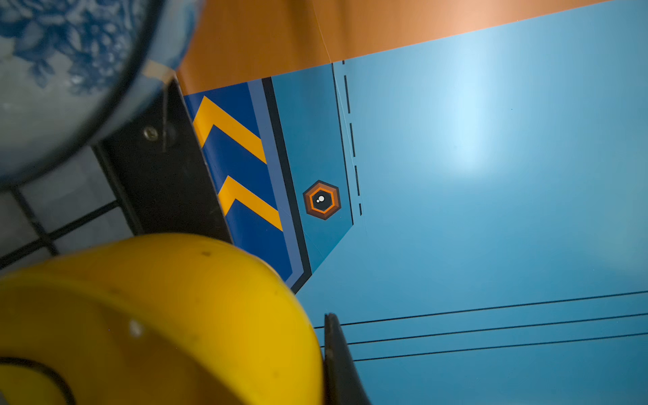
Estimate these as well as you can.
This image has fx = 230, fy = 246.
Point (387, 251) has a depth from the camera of 29.5 cm.
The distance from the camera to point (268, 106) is 24.5 cm.
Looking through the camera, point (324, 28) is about 22.0 cm away.
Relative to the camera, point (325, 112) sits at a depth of 24.5 cm.
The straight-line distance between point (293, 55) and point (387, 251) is 24.0 cm.
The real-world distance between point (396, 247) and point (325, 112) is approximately 18.0 cm.
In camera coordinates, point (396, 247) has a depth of 29.2 cm.
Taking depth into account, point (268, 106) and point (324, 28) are 9.0 cm apart.
